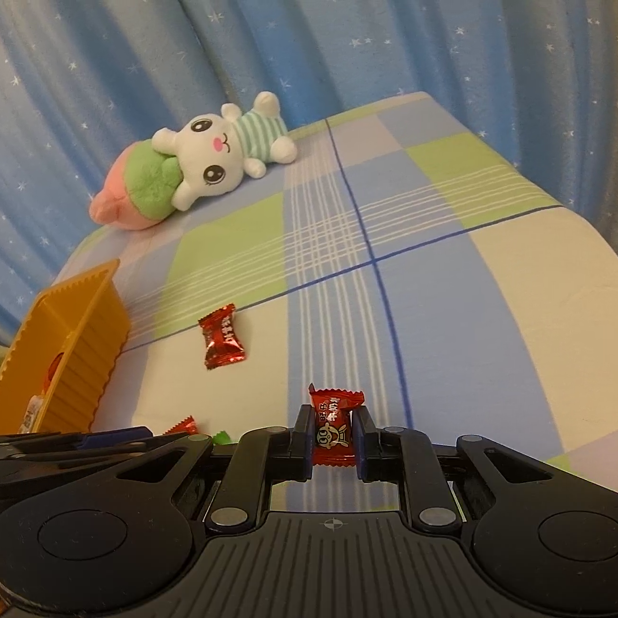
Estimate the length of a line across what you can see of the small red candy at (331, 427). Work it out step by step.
True size: about 3.2 cm
Edges: (326, 465), (337, 389)
Size in the image = sqrt((337 - 326)^2 + (465 - 389)^2) = 77 px
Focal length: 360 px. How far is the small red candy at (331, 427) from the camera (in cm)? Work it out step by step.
Depth = focal length * true size / size in the image = 360 * 3.2 / 77 = 15.0 cm
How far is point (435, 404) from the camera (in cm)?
18.4
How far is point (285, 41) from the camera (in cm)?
49.4
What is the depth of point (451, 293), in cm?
22.3
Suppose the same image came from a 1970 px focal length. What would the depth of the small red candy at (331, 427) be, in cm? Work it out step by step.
Depth = focal length * true size / size in the image = 1970 * 3.2 / 77 = 81.9 cm
